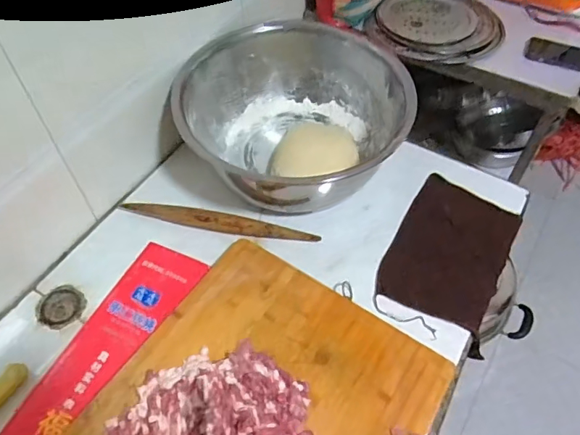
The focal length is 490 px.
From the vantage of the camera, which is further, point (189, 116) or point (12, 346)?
point (189, 116)

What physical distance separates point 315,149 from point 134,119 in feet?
1.047

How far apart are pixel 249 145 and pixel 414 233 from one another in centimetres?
35.8

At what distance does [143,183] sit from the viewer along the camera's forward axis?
88.1 centimetres

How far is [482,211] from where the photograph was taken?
832 mm

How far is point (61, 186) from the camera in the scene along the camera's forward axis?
726mm

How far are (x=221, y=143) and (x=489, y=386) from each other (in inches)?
40.50

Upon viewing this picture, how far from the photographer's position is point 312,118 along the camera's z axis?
993mm

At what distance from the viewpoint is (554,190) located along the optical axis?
1.816 metres

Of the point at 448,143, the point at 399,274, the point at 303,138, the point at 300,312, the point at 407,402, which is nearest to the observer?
the point at 407,402

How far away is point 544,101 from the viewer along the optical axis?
0.999 m

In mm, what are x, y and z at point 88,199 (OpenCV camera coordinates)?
(-329, -29, 798)

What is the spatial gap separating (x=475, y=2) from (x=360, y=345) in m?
0.911

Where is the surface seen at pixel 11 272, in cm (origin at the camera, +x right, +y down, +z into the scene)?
(-40.9, 8.1, 71.5)

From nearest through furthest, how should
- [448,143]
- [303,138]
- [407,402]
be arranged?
1. [407,402]
2. [303,138]
3. [448,143]

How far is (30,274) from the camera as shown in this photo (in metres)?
0.744

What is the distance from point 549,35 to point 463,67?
231mm

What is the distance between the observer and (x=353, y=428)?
609 millimetres

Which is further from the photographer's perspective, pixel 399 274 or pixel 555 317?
pixel 555 317

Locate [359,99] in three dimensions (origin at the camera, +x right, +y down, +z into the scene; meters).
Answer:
(0.136, -0.231, 0.956)

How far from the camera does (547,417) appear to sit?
1.331 meters

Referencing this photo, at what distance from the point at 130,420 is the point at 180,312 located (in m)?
0.151
